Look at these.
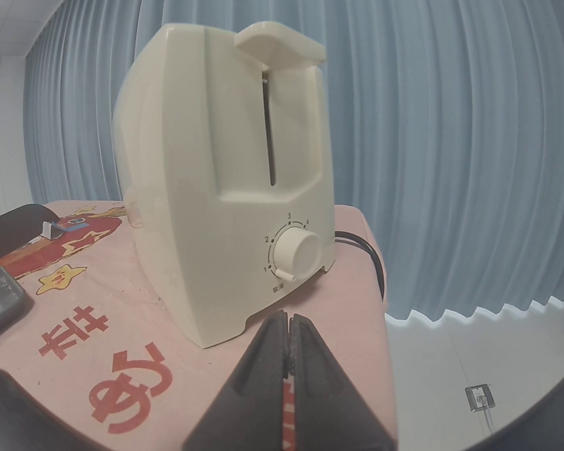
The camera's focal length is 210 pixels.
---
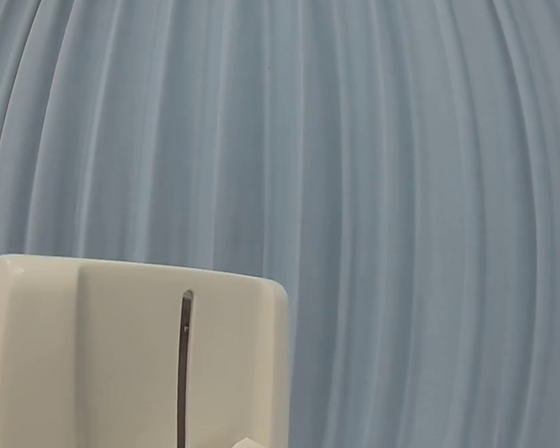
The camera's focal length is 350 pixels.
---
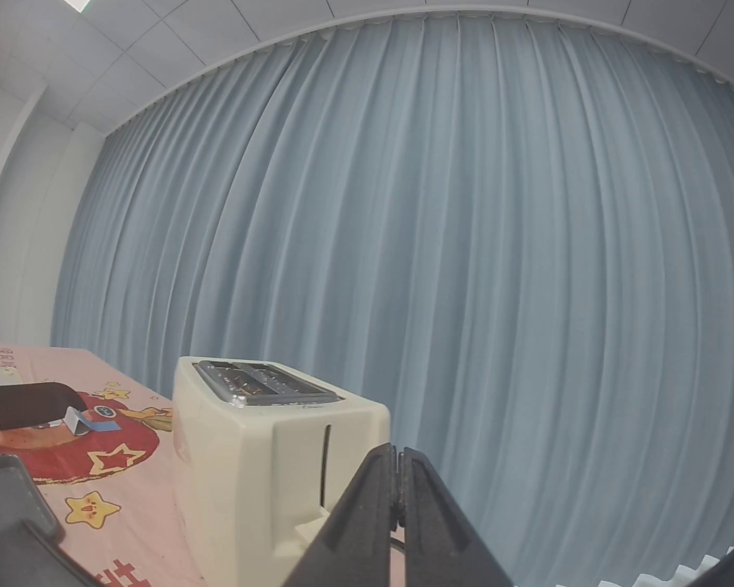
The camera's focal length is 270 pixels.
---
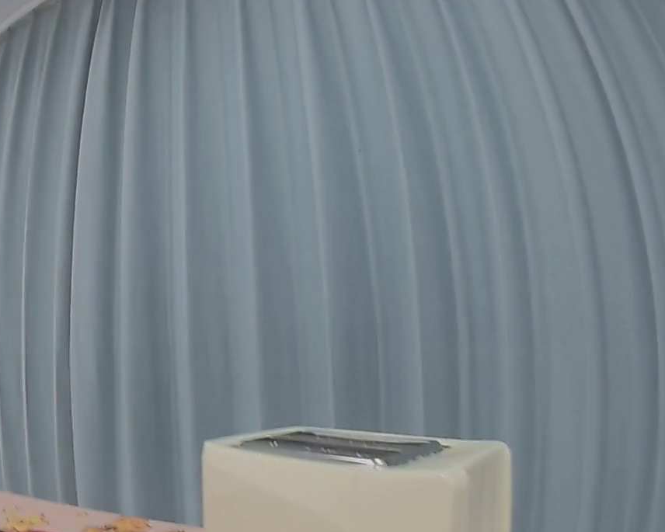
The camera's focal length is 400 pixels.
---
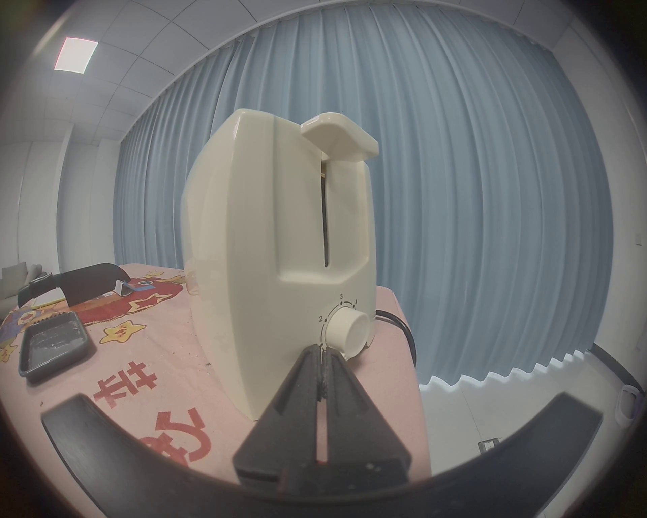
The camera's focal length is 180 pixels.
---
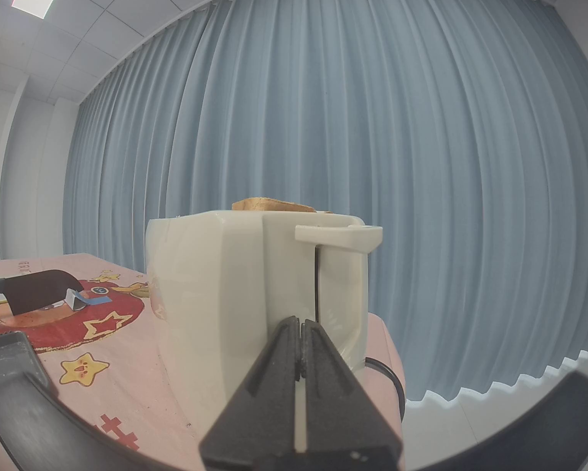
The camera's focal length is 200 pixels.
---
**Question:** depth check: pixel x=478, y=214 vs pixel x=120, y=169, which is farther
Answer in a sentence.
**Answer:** Of pixel x=478, y=214 and pixel x=120, y=169, the one farther from the camera is pixel x=120, y=169.

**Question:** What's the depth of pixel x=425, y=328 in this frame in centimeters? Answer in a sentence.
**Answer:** Along the camera's viewing axis, pixel x=425, y=328 is 74.3cm out.

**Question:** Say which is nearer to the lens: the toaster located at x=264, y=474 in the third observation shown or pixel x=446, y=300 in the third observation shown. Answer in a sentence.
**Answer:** Of the toaster located at x=264, y=474 in the third observation shown and pixel x=446, y=300 in the third observation shown, the shallower in depth is the toaster located at x=264, y=474 in the third observation shown.

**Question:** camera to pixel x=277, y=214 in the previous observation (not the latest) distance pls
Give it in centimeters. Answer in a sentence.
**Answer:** Pixel x=277, y=214 in the previous observation (not the latest) appears at a camera distance of 7.9cm.

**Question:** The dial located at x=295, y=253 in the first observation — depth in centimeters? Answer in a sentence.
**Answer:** Measured from the camera, the dial located at x=295, y=253 in the first observation is 10.9cm away.

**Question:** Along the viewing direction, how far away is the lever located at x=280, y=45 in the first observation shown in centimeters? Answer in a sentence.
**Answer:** Relative to the camera, the lever located at x=280, y=45 in the first observation shown sits at a depth of 7.1cm.

